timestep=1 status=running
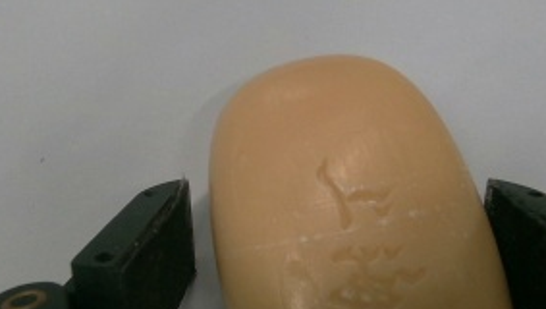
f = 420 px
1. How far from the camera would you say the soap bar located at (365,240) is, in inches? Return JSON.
{"result_in": 2.6}
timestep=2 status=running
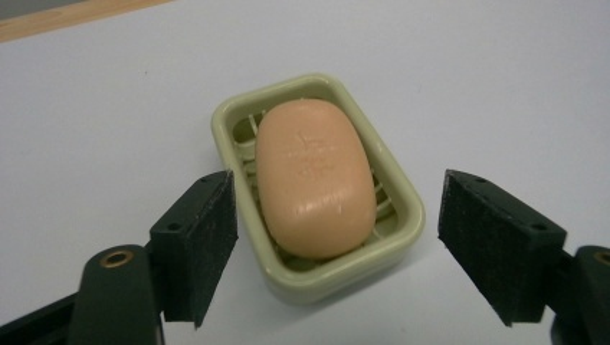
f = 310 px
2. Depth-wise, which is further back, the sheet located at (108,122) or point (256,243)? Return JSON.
{"result": "sheet located at (108,122)"}
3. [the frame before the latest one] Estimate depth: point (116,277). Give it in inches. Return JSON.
{"result_in": 2.4}
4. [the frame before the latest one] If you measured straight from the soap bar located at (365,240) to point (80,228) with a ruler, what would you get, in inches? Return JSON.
{"result_in": 3.0}
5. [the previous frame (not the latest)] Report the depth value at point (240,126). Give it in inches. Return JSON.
{"result_in": 3.2}
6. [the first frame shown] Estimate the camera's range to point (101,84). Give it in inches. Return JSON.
{"result_in": 4.8}
